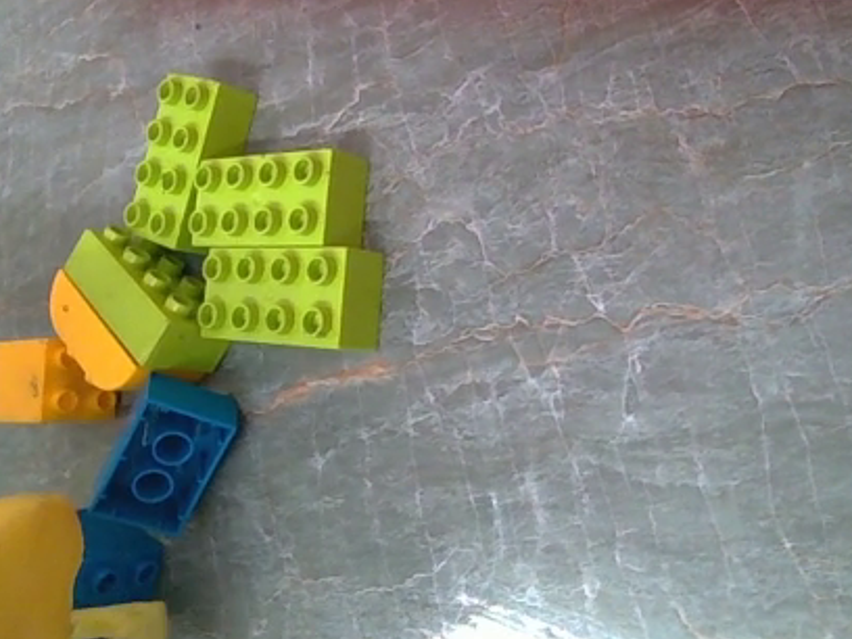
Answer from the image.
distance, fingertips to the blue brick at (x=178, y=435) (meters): 0.211
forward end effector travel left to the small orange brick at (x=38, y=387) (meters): 0.180
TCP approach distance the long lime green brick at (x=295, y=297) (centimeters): 15.6
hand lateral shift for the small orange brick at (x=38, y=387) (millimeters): 171 to the left
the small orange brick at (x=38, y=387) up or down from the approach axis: down
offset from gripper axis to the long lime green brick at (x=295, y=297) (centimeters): 6.3 to the left and 6.1 down
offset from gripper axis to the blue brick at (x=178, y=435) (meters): 0.105 to the left and 0.109 down
